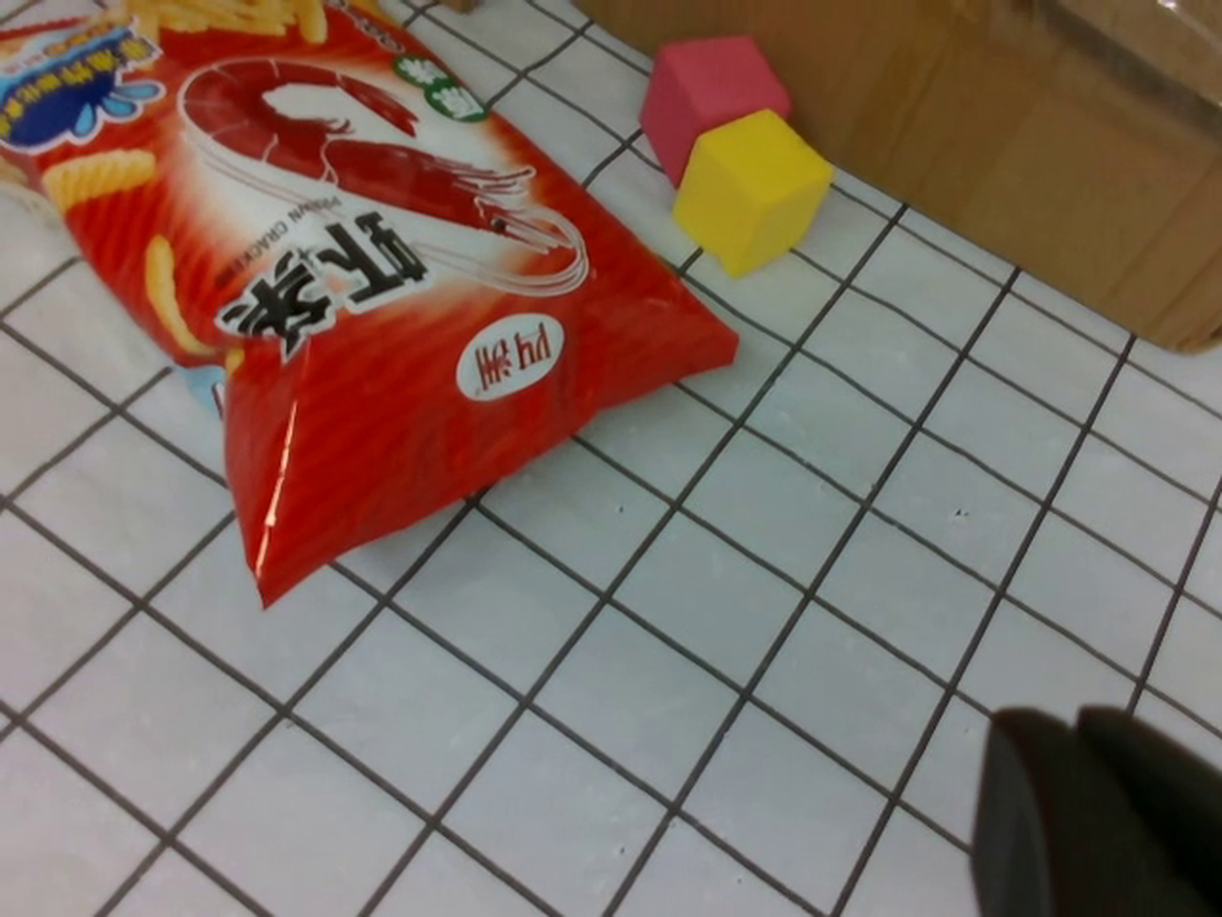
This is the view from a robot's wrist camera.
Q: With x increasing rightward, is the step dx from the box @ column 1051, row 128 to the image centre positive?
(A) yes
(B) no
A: B
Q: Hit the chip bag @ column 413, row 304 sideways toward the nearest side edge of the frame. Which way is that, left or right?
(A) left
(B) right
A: A
